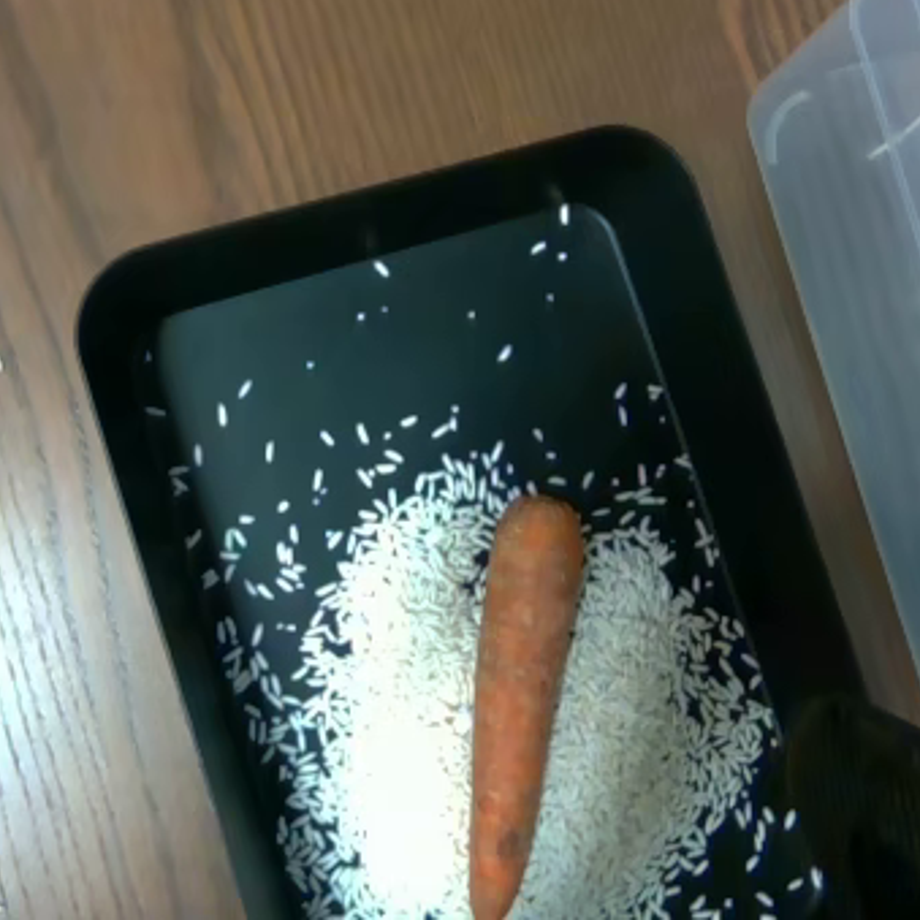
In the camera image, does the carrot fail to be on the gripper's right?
no

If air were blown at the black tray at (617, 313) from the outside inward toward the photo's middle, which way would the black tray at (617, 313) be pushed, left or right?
left

